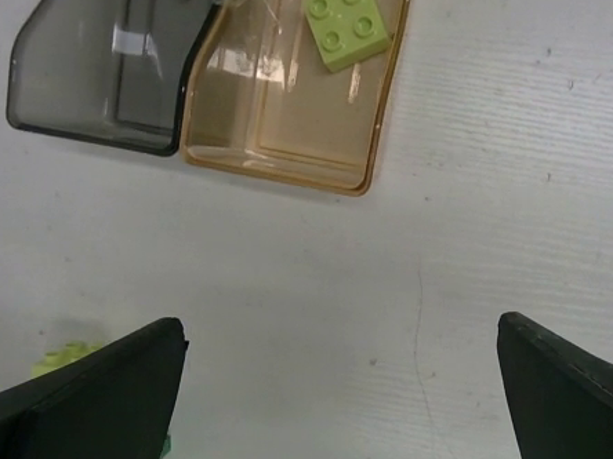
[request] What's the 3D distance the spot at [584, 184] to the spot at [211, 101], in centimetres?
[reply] about 17.9 centimetres
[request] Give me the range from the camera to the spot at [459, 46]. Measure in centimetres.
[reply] about 26.1 centimetres
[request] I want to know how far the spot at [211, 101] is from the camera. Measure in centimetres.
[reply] about 24.9 centimetres
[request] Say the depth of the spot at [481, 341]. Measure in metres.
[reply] about 0.272 metres
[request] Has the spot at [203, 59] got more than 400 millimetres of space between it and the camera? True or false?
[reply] false
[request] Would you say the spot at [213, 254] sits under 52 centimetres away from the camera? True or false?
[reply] true
